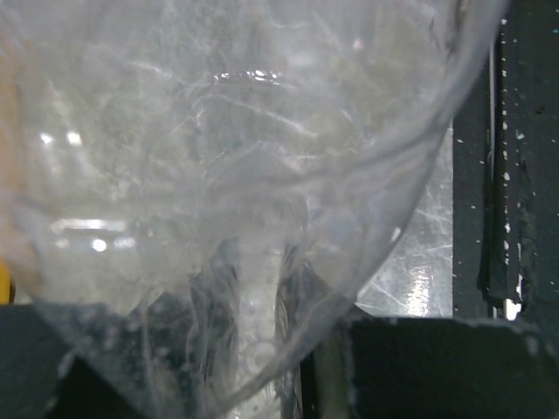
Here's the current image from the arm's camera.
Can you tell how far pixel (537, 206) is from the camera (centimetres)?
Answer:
24.9
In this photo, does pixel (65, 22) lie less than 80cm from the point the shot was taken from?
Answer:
yes
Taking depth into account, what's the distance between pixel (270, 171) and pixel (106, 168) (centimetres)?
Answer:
15.9
